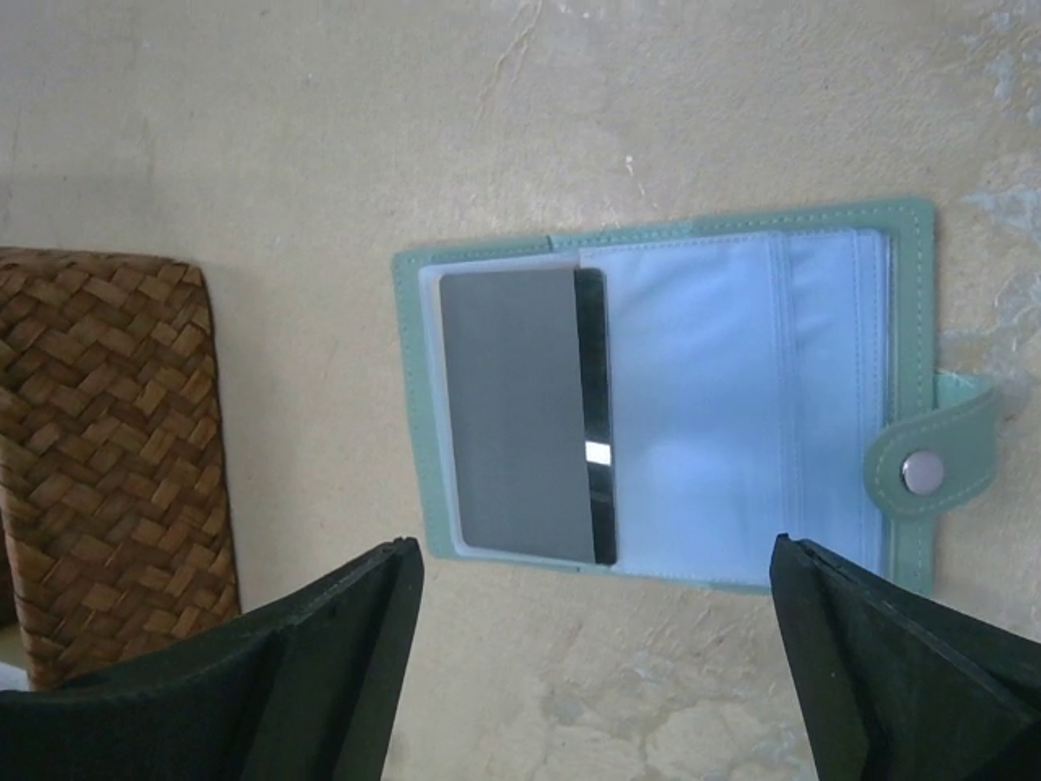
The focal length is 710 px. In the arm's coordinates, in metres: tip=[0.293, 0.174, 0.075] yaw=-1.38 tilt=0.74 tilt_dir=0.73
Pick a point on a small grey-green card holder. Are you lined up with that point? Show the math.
Small grey-green card holder: at (682, 399)
Going straight down, the gripper lands at: (692, 498)
Error right in the picture: about -0.003 m
Error up in the picture: about 0.029 m
Picture right, in the arm's axes = (cos(yaw), sin(yaw)) = (cos(-1.38), sin(-1.38)) = (0.190, -0.982)
Picture up, in the arm's axes = (-sin(yaw), cos(yaw)) = (0.982, 0.190)
Move = error right * picture right + error up * picture up = -0.003 * (0.190, -0.982) + 0.029 * (0.982, 0.190) = (0.028, 0.008) m
Target = tip + move = (0.293, 0.174) + (0.028, 0.008) = (0.321, 0.182) m
Distance to move = sqrt(0.028^2 + 0.008^2) = 0.029 m
Lined up (within 0.02 m)? 0.029 >= 0.02, so no
